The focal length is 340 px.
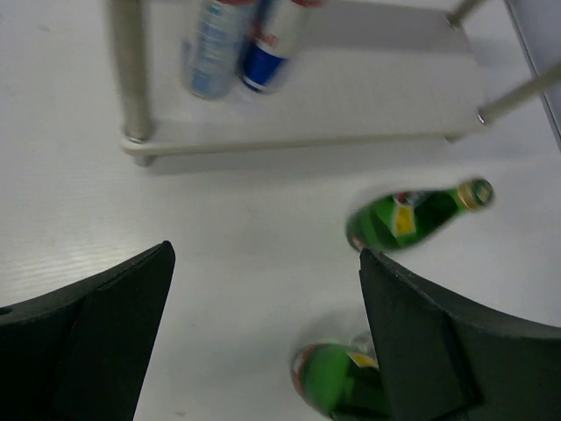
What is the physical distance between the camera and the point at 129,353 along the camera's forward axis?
0.108 meters

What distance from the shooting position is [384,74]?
44.4 cm

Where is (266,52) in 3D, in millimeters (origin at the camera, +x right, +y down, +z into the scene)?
(-12, -148, 316)

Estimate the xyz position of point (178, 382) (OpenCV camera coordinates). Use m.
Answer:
(-0.101, 0.171, 0.342)

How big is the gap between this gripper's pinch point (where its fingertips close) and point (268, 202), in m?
0.272

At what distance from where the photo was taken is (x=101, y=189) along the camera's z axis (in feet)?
1.186

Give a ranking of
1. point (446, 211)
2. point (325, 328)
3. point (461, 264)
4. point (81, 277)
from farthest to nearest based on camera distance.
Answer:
1. point (461, 264)
2. point (325, 328)
3. point (81, 277)
4. point (446, 211)

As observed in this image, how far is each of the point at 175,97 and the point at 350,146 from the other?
0.244 meters

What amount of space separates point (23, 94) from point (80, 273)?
0.201 m

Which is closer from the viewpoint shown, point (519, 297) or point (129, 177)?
point (129, 177)

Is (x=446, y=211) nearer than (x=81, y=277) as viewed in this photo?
Yes

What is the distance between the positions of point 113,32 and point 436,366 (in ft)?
0.766

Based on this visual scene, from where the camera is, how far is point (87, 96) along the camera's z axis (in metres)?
0.380

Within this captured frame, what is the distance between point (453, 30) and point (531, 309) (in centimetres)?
44.0

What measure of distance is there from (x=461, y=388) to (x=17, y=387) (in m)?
0.085

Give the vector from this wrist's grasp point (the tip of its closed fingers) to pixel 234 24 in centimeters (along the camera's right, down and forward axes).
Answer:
(-2.9, -16.4, 11.5)

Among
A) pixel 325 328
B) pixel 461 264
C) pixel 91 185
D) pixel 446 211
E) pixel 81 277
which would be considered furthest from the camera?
pixel 461 264

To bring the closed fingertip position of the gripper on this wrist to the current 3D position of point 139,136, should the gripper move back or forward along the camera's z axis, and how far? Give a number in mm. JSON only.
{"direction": "forward", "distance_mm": 166}

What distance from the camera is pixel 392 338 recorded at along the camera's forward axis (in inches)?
4.20

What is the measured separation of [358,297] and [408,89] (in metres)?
0.279

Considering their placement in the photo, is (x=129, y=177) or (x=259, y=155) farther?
(x=259, y=155)

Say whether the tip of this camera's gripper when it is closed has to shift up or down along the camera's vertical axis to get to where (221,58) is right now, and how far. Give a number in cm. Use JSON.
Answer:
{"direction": "up", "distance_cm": 15.3}

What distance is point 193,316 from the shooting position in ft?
1.186

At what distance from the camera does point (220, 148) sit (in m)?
0.357

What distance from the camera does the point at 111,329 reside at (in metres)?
0.097

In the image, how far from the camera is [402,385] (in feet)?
0.320

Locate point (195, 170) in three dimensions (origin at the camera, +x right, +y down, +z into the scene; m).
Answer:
(-0.098, -0.049, 0.399)
